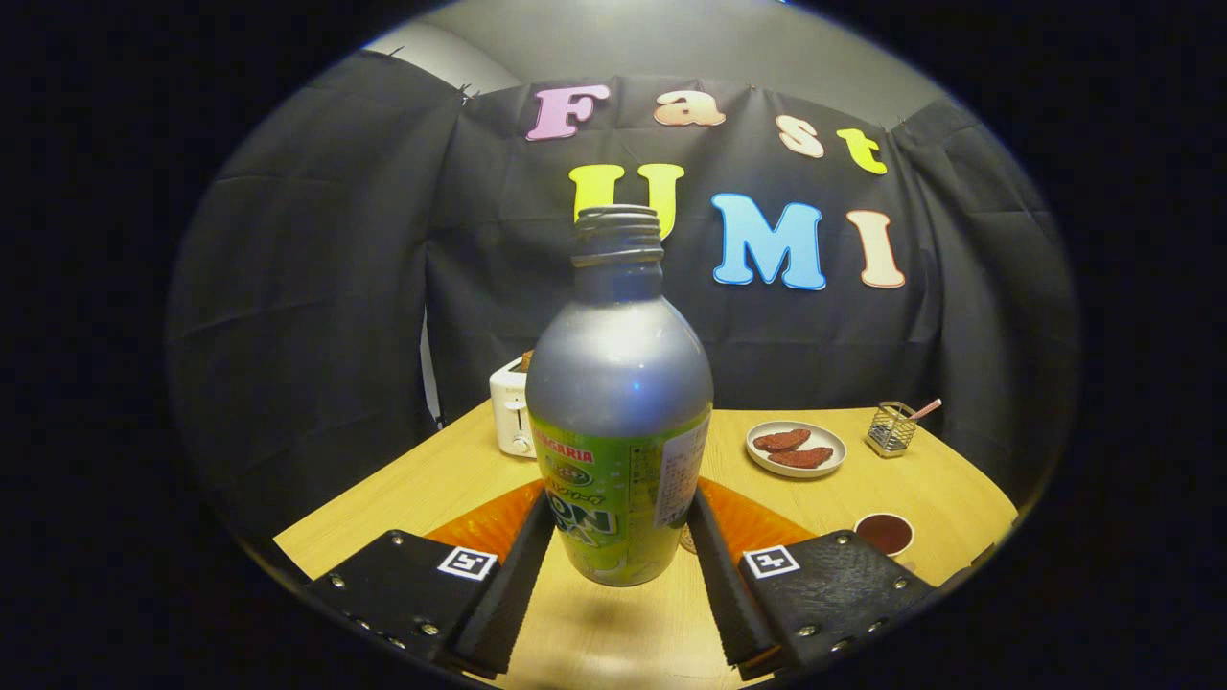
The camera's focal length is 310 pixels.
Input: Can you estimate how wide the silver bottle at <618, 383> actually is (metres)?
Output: 0.056 metres.
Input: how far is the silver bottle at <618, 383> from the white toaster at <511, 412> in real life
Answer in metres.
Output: 0.410 metres.
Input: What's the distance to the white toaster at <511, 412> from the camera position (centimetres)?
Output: 44.5 centimetres.
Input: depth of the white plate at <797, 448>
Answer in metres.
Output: 0.478 metres.
